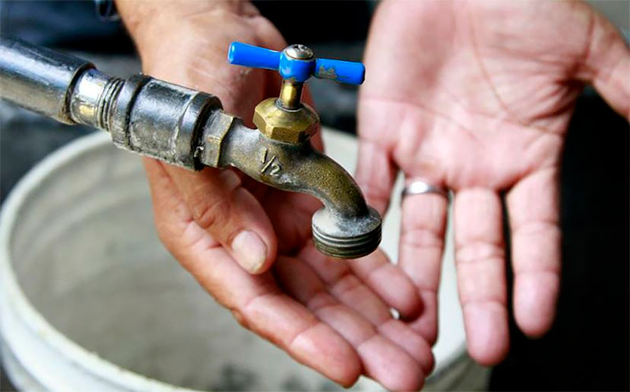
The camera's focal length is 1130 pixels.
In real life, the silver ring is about 2.4 centimetres long.
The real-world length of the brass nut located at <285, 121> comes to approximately 2.4 centimetres.
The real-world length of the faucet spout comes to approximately 7.2 centimetres.
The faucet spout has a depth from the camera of 43.7 centimetres.
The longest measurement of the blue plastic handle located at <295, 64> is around 5.0 centimetres.
